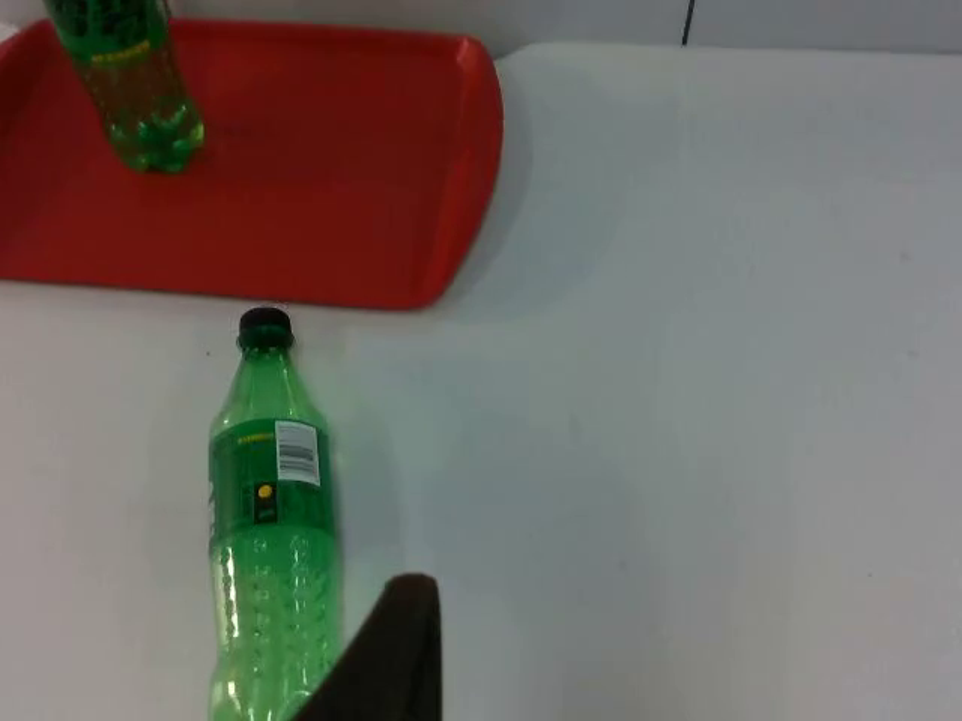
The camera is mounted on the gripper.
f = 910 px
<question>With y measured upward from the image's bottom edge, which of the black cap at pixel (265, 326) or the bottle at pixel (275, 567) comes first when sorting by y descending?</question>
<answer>The black cap.</answer>
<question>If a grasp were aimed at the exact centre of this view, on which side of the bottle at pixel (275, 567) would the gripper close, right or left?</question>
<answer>Right.</answer>
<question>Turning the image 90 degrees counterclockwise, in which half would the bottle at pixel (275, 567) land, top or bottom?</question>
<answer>Bottom.</answer>
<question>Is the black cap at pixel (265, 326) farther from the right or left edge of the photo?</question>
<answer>Right.</answer>
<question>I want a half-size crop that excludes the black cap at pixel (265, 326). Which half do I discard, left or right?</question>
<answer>Left.</answer>
